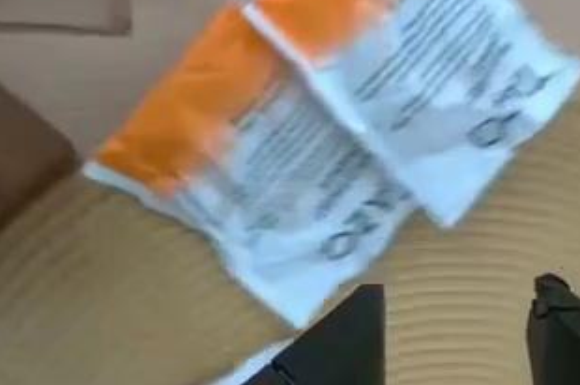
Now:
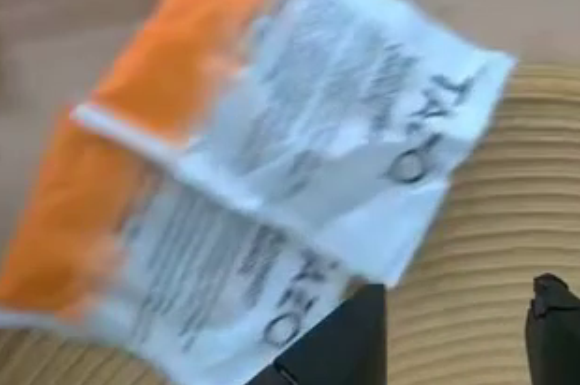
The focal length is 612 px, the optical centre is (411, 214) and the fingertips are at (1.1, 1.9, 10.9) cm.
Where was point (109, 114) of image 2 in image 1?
[268, 20]
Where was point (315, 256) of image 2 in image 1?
[389, 187]
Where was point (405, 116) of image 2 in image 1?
[494, 91]
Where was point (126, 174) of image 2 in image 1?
[260, 74]
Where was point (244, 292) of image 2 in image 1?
[317, 204]
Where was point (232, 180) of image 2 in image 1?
[350, 103]
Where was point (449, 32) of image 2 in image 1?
[540, 33]
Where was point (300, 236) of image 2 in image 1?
[385, 166]
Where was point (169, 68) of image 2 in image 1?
out of view
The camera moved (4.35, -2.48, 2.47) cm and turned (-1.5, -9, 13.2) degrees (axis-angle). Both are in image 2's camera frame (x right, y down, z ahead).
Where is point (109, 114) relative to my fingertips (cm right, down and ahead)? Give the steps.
In image 1: (268, 20)
Lens distortion: small
Corrected for the turn = (268, 20) rotated by (1.5, 9, -13.2) degrees = (324, 35)
Shift in x = 324 − 109 = 215 px
Pixels from centre = 324 − 411 = -87 px
Depth = (focal length × move right − pixels from centre × move ahead) ÷ shift = (612 × 4.35 − (-87) × 2.47) ÷ 215 = (2662.2 − (-214.89)) ÷ 215 = 2877.09 ÷ 215 = 13.4 cm
Right of the camera = (x − centre x) × depth ÷ focal length = (109 − 411) × 13.4 ÷ 612 = -6.6 cm
Down from the camera = (y − centre y) × depth ÷ focal length = (114 − 214) × 13.4 ÷ 612 = -2.2 cm
From the fingertips = (right, down, depth) − fingertips = (-6.6, -2.2, 13.4) − (1.1, 1.9, 10.9) = (-7.7, -4.1, 2.5) cm
Would closing now pinch that exact spot? no
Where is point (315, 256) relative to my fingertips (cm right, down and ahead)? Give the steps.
In image 1: (389, 187)
Lens distortion: small
Corrected for the turn = (389, 187) rotated by (1.5, 9, -13.2) degrees = (477, 166)
Shift in x = 477 − 315 = 162 px
Pixels from centre = 477 − 411 = 66 px
Depth = (focal length × move right − pixels from centre × move ahead) ÷ shift = (612 × 4.35 − 66 × 2.47) ÷ 162 = (2662.2 − 163.02) ÷ 162 = 2499.18 ÷ 162 = 15.4 cm
Right of the camera = (x − centre x) × depth ÷ focal length = (315 − 411) × 15.4 ÷ 612 = -2.4 cm
Down from the camera = (y − centre y) × depth ÷ focal length = (256 − 214) × 15.4 ÷ 612 = 1.1 cm
From the fingertips = (right, down, depth) − fingertips = (-2.4, 1.1, 15.4) − (1.1, 1.9, 10.9) = (-3.5, -0.8, 4.5) cm
Would closing now pinch that exact spot? no
